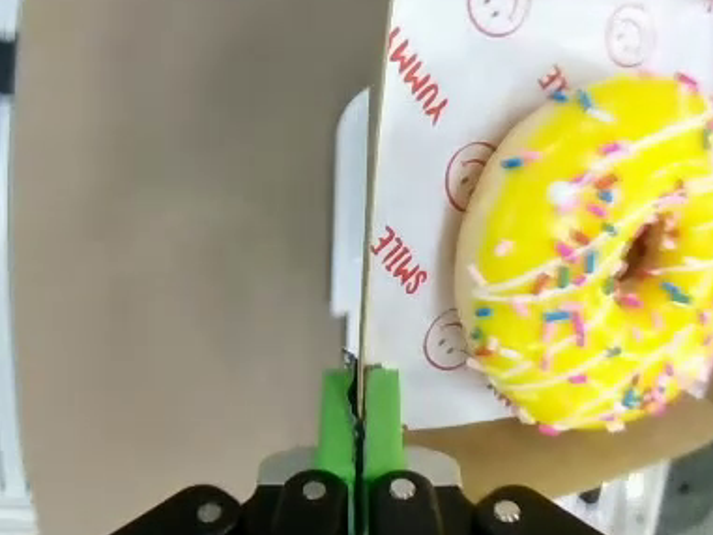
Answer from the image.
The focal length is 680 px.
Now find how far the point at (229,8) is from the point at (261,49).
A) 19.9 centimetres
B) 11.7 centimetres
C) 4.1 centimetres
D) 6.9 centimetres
C) 4.1 centimetres
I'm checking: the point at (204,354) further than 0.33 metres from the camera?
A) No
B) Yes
B) Yes
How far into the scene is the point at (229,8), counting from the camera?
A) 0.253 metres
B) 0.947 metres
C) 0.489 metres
C) 0.489 metres
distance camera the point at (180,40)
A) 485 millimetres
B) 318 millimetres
A) 485 millimetres
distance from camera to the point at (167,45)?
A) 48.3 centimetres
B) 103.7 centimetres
A) 48.3 centimetres
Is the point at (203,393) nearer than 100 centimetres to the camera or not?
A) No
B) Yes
B) Yes
